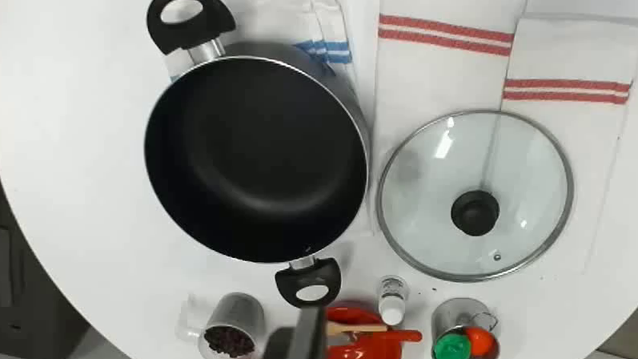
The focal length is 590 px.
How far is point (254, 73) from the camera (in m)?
0.670
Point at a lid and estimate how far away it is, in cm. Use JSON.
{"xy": [475, 195], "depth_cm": 73.2}
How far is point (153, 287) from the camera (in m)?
0.864
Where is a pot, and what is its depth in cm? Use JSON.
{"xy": [256, 158], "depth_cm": 73.4}
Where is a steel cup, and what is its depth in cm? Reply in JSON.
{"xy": [454, 314], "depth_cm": 85.1}
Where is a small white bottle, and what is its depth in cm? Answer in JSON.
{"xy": [391, 303], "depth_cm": 80.1}
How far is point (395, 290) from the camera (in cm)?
82.2
